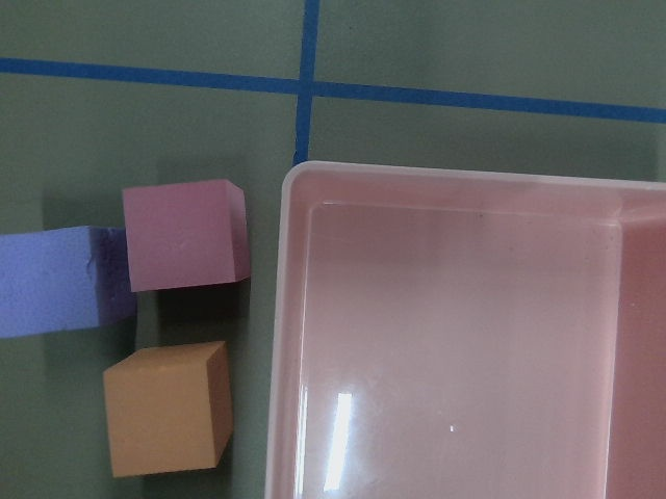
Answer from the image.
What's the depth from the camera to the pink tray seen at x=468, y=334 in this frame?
It's roughly 34.1 cm from the lens.
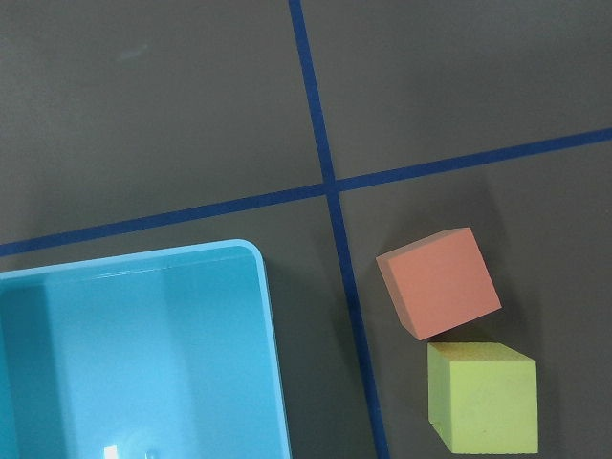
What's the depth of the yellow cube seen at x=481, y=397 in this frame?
It's roughly 30.8 cm from the lens.
